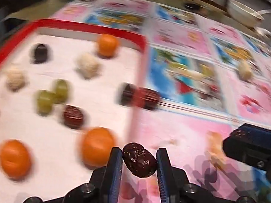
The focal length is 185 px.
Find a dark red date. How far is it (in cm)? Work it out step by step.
Pixel: (140, 164)
Endpoints: (128, 170), (148, 150)
Span in the image = sqrt((148 - 128)**2 + (170 - 150)**2) = 28 px
Real span ~ 1.7 cm
Depth = focal length * real span / span in the image = 185 * 1.7 / 28 = 11.2 cm
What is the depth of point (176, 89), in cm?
26.2
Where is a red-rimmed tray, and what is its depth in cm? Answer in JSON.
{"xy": [3, 55], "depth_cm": 20.6}
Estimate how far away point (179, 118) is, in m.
0.226
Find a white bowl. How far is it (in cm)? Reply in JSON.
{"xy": [243, 12], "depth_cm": 63.1}
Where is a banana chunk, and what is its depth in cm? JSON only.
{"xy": [244, 71], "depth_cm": 30.7}
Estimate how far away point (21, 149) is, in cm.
13.1
